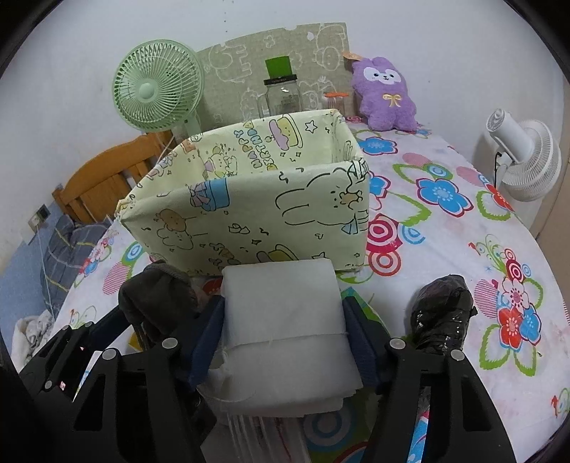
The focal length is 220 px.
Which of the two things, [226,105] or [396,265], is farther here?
[226,105]

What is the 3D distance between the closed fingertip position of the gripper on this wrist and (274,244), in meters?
0.044

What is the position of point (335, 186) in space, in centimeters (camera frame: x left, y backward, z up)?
(-2.8, -11.5, 3.1)

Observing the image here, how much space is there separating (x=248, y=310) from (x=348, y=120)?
21.01 inches

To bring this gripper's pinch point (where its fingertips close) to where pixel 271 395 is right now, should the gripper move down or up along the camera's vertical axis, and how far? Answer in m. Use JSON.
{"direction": "down", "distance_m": 0.029}

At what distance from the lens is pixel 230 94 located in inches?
19.18

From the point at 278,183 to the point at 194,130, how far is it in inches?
18.50

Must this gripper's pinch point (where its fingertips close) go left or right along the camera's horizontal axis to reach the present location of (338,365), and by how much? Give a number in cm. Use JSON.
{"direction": "right", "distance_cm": 2.4}

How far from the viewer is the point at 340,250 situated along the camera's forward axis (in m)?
0.154

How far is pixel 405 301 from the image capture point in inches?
5.73

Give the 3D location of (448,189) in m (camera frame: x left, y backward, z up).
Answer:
(-0.218, -0.223, 0.072)

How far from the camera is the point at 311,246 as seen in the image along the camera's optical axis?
0.153m

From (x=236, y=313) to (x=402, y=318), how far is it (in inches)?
4.59

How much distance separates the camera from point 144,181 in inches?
6.89

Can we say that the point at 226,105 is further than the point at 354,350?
Yes

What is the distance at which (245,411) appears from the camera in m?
0.079

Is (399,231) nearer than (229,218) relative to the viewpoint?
No

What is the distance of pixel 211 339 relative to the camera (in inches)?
3.42

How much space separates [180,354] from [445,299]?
0.133 metres

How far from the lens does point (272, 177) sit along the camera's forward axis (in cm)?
11.6

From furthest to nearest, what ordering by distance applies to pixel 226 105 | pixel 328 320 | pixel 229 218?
pixel 226 105 → pixel 229 218 → pixel 328 320

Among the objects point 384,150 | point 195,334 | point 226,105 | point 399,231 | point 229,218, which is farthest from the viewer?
point 226,105

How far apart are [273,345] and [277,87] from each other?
0.449m

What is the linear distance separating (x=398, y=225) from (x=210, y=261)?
0.181 meters

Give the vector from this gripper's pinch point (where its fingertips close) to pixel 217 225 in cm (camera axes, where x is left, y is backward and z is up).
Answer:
(4.7, -1.7, 5.0)

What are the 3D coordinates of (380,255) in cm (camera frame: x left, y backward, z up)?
(-8.6, -18.0, -1.0)

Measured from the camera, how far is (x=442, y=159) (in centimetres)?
27.9
